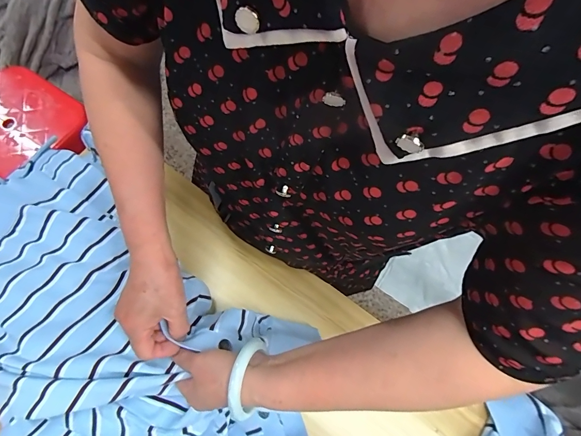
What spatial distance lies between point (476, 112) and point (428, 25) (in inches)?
1.56

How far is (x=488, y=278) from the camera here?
0.745ft

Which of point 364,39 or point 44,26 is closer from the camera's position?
point 364,39

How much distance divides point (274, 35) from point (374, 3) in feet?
0.146

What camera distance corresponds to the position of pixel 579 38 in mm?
116

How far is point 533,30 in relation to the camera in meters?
0.118

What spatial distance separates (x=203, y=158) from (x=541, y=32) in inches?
8.44

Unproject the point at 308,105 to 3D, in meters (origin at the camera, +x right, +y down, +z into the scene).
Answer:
(0.009, -0.061, 0.189)

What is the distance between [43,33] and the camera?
1.234 metres

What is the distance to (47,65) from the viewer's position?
1.308 meters

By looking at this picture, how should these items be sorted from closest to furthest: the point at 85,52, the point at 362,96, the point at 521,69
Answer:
1. the point at 521,69
2. the point at 362,96
3. the point at 85,52

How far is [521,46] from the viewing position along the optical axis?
122mm

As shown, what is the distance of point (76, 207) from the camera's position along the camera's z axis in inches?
17.47

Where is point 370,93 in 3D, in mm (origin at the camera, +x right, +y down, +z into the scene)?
(34, -54, 155)

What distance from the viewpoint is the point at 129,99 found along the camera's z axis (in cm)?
30.4

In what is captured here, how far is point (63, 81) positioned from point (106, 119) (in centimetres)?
145.1

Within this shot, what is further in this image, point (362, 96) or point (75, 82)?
point (75, 82)

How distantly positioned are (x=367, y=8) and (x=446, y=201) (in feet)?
0.345

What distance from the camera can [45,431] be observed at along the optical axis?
0.376m

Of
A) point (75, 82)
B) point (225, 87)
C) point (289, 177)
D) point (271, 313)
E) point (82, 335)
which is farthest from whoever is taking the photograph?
point (75, 82)

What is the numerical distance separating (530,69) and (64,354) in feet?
1.481

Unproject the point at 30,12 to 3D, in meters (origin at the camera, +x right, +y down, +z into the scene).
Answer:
(-0.964, -0.760, 1.190)

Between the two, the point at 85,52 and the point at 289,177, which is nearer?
the point at 289,177
